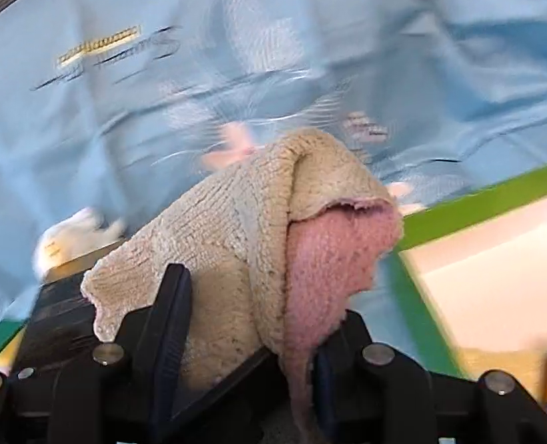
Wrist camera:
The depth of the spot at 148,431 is 0.069 meters.
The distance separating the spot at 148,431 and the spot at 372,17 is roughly 0.388 meters.
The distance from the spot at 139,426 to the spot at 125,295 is 0.065 meters.
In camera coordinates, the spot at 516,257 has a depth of 0.306 meters.
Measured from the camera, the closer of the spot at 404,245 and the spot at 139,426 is the spot at 139,426.
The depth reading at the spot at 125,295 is 0.127 meters.
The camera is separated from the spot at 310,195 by 0.111 meters.
